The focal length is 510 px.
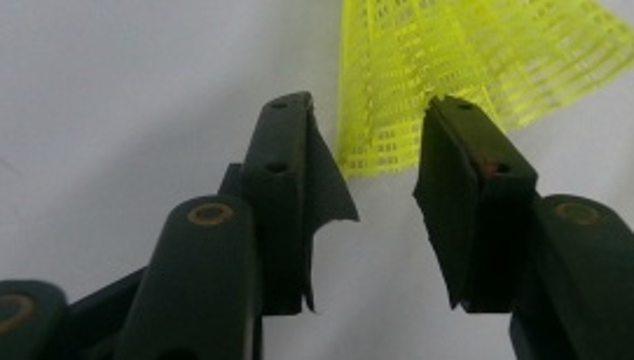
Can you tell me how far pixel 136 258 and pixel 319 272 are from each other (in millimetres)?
45

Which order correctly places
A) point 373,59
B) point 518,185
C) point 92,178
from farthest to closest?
point 92,178 → point 373,59 → point 518,185

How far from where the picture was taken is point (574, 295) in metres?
0.06

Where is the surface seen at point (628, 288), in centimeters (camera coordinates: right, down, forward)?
(3.8, 1.3, 6.0)

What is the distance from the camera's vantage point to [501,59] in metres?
0.09

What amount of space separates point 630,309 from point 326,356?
0.09 m

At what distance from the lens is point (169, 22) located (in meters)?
0.12

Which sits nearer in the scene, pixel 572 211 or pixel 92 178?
pixel 572 211

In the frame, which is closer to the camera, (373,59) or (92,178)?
(373,59)

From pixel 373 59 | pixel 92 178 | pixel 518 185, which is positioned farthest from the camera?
pixel 92 178

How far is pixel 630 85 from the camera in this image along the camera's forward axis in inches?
5.69

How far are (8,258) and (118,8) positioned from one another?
6.4 cm

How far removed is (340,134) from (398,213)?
2.7 centimetres

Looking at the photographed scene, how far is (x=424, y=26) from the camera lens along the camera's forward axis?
9.7 cm

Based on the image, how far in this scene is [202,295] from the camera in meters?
0.06

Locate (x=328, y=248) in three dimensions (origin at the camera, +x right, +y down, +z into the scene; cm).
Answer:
(0.3, 1.8, 13.3)

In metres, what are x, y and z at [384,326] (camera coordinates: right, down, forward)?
(0.018, 0.039, 0.137)

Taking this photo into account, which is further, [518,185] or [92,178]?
[92,178]

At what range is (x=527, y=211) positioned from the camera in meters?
0.08

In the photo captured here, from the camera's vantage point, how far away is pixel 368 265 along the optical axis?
135mm

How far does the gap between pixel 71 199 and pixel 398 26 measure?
3.35 inches

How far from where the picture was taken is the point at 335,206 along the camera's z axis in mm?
93

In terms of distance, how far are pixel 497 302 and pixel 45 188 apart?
0.336ft
